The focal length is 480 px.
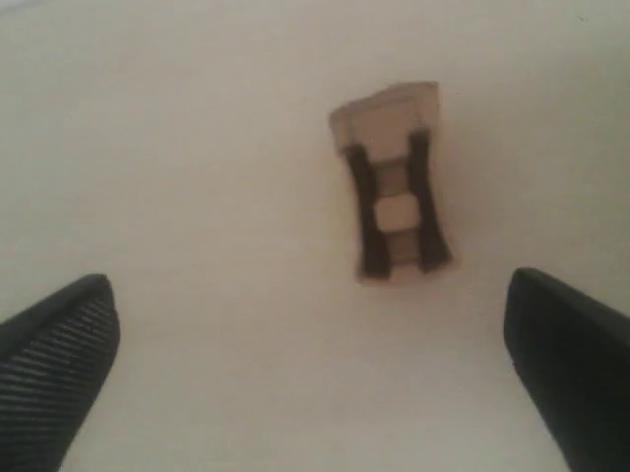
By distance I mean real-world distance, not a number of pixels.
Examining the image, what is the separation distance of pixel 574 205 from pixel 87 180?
37.4cm

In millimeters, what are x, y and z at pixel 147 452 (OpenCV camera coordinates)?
(-124, 178, 365)

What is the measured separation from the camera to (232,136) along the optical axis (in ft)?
1.27

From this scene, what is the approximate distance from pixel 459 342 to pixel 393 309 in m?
0.05

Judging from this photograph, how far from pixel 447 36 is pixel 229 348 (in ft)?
0.92

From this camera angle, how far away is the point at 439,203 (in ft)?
1.13

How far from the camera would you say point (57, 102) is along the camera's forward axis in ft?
1.40

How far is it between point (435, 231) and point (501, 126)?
0.09m

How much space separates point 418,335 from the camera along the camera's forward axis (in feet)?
1.10

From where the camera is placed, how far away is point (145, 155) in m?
0.40

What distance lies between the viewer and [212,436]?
14.02 inches

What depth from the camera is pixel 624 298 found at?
31.1 centimetres

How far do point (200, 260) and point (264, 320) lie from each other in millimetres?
69

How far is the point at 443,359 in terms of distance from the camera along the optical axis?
1.083 ft

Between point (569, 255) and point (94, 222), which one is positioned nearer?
point (569, 255)

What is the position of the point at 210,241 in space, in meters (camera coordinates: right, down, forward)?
(-0.080, 0.021, 0.378)

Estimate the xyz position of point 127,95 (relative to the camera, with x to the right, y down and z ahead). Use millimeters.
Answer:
(-157, -100, 413)

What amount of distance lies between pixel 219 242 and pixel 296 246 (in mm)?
62

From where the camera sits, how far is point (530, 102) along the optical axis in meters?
0.34

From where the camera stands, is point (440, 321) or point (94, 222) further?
point (94, 222)

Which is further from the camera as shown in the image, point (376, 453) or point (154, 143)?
point (154, 143)
